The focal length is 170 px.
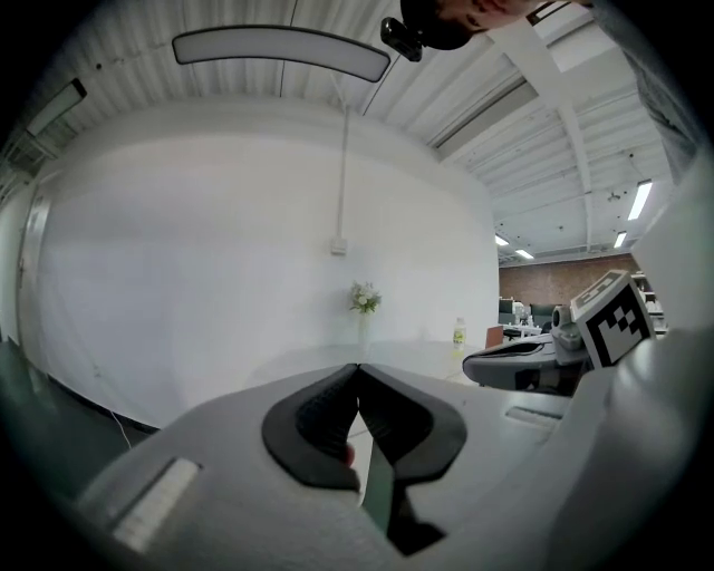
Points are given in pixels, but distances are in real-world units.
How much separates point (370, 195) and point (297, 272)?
696 millimetres

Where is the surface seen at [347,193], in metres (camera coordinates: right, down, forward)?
(-0.063, -0.582, 0.988)

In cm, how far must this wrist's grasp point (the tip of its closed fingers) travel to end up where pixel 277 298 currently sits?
83.3

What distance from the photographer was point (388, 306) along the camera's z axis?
41.74 inches

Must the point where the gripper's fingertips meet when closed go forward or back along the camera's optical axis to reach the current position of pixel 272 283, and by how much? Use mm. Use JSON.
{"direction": "forward", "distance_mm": 711}

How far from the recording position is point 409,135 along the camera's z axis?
1.24 meters

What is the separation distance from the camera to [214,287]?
27.94 inches

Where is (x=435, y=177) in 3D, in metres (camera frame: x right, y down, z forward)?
(0.712, -0.980, 1.302)

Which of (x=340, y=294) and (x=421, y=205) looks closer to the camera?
(x=340, y=294)

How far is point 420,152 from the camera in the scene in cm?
126.1

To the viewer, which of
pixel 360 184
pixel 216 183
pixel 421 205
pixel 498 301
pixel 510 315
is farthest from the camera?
pixel 510 315

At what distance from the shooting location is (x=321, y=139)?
0.94m

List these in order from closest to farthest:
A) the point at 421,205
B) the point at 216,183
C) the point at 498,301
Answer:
the point at 216,183 → the point at 421,205 → the point at 498,301

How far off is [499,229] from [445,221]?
3.01 m

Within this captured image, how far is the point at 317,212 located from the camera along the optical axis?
3.005 ft

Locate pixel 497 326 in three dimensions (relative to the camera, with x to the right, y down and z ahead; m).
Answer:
(1.605, 0.474, 1.586)

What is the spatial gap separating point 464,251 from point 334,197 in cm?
122.3

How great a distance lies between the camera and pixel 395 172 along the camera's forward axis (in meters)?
1.13

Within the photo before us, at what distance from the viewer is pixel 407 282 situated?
1.12 meters

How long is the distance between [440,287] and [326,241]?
3.001ft

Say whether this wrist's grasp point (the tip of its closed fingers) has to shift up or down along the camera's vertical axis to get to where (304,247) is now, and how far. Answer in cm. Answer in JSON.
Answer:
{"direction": "up", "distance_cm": 26.2}

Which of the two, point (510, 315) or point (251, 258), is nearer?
point (251, 258)

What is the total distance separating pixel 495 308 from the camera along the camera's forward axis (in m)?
1.58

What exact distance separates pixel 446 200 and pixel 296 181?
4.170 feet

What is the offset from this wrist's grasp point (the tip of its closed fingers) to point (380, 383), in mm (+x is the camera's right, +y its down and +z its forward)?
(5, 2, -24)

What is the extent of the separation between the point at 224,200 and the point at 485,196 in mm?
2571

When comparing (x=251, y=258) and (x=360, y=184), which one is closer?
(x=251, y=258)
